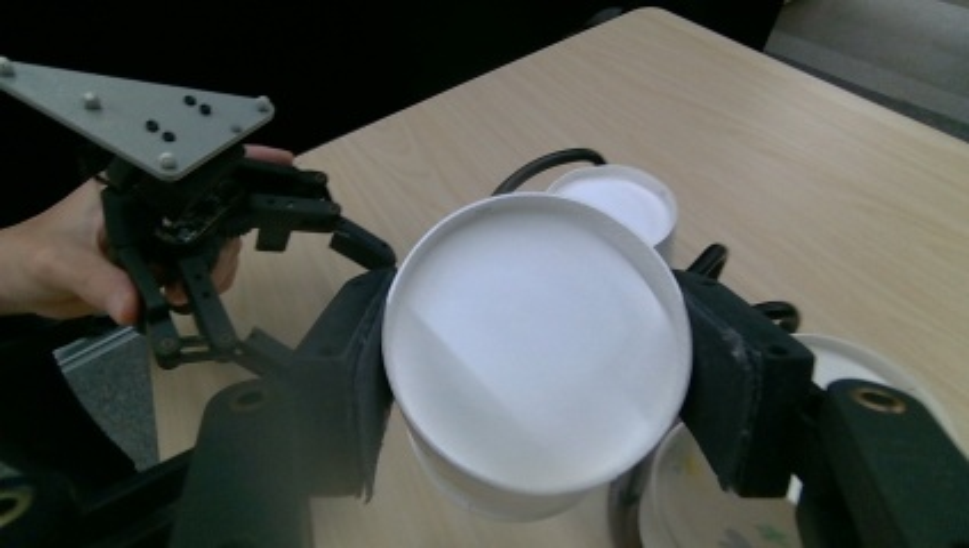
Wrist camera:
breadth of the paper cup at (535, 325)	50 millimeters
